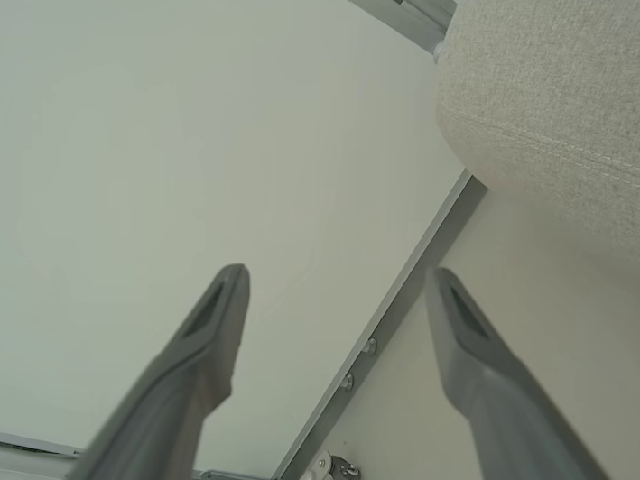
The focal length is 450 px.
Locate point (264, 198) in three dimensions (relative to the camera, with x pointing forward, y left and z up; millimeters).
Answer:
(733, 92, 69)

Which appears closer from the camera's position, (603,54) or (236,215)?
(603,54)

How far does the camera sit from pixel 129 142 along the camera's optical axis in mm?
662

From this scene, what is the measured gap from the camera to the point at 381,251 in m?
0.81

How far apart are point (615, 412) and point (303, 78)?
59.1 centimetres

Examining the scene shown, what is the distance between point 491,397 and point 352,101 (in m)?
0.67

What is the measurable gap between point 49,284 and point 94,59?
371 mm

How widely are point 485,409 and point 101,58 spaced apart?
2.261ft

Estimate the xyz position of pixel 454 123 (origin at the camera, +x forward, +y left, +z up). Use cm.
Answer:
(39.6, -12.0, 10.4)

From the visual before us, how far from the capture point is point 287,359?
87.8 cm

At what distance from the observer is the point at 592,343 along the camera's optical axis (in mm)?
538

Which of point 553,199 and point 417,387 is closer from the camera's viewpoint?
point 553,199

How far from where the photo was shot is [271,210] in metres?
0.74

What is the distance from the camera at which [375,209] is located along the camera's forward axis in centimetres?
77.4

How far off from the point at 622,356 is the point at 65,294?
0.81 meters

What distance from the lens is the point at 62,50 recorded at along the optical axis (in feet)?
1.96

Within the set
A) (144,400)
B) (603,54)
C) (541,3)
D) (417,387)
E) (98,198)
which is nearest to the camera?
(144,400)

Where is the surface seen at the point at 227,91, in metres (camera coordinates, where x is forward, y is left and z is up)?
(0.657, 0.137, 0.220)

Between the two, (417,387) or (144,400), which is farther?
(417,387)

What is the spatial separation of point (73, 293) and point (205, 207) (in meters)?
0.27

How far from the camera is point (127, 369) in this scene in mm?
820

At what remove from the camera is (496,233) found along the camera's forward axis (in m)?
0.76

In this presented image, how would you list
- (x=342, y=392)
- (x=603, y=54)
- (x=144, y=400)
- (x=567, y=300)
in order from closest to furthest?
(x=144, y=400)
(x=603, y=54)
(x=567, y=300)
(x=342, y=392)
